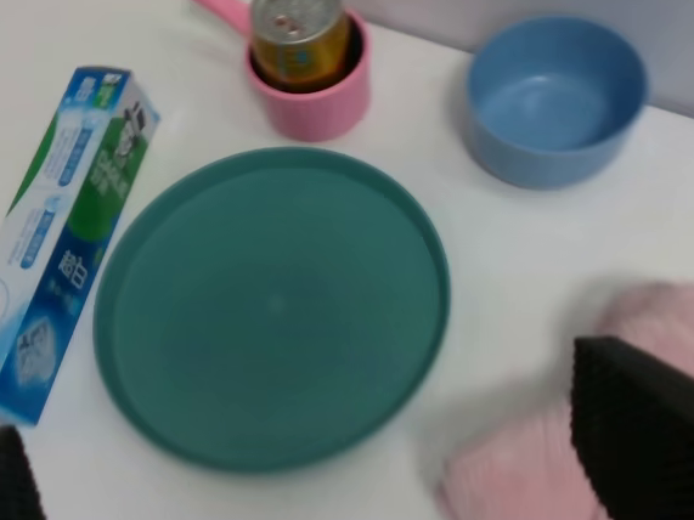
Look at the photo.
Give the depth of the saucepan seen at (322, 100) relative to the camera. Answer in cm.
Around 48.3 centimeters
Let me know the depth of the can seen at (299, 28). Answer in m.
Around 0.459 meters
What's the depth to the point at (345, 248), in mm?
Around 468 millimeters
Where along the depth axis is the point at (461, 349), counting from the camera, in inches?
Around 17.0 inches
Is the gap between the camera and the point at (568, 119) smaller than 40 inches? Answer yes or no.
Yes
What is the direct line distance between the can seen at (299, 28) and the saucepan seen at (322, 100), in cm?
Around 4.8 centimeters
